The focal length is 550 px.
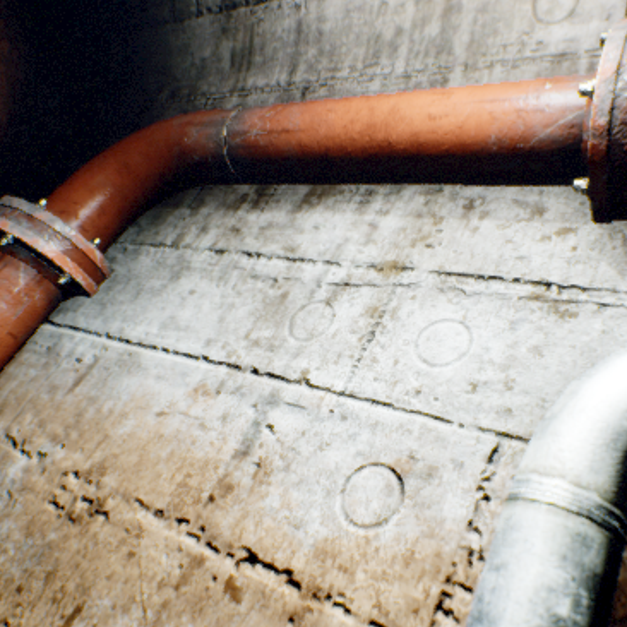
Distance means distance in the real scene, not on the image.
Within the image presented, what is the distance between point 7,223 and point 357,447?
3.90 ft

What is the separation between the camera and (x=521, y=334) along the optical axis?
98 centimetres

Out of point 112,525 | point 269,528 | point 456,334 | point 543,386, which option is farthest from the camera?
point 112,525

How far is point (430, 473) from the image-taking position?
0.89 meters

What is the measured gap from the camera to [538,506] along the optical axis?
620 millimetres

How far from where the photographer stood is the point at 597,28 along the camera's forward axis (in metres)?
1.28

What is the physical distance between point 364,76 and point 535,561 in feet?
4.85

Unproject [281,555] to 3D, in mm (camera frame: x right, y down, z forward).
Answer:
(-49, 409, 916)

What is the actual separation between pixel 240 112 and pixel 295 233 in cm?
41

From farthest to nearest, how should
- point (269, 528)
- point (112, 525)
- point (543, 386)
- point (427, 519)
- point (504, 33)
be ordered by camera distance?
point (504, 33), point (112, 525), point (269, 528), point (543, 386), point (427, 519)

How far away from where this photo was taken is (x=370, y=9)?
1695 millimetres

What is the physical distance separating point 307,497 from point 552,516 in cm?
47

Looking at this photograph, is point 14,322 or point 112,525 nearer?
point 112,525

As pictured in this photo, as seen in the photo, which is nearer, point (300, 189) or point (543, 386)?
point (543, 386)

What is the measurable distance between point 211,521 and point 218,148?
1.05 m

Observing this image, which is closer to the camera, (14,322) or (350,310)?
(350,310)

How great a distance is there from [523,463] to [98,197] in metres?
1.52

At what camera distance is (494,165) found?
3.78 feet

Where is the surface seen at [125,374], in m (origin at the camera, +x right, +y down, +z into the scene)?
(-0.46, 0.15, 1.41)

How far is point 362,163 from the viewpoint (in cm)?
135

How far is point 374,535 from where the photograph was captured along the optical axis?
2.84 ft

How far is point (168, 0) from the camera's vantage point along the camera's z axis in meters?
2.24

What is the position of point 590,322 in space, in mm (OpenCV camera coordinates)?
(498, 18, 933)
